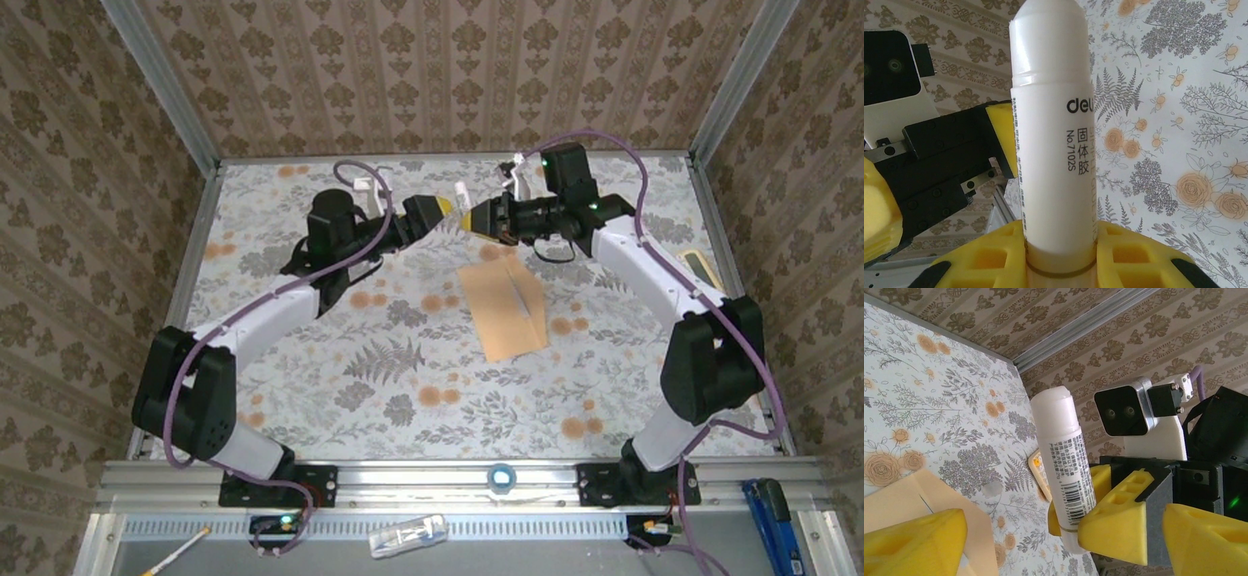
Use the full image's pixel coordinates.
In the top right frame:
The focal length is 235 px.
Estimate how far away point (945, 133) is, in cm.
17.0
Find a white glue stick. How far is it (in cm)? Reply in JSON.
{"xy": [1053, 138], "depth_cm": 6.2}
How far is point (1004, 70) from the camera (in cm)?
69.3
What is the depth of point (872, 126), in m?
0.152
